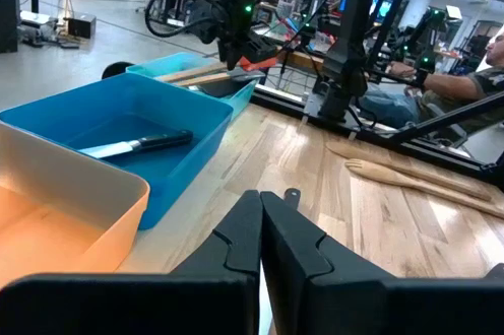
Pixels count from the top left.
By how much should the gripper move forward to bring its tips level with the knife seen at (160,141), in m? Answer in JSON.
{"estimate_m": 0.350}

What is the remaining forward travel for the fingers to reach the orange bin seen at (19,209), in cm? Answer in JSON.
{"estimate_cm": 17.3}

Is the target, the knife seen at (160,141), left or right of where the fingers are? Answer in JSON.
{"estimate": "left"}

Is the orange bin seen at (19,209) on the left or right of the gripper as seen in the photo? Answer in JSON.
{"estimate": "left"}

